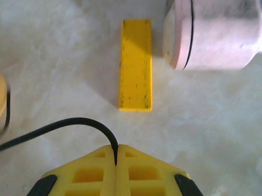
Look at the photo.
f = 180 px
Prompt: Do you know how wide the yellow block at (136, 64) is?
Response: 0.029 m

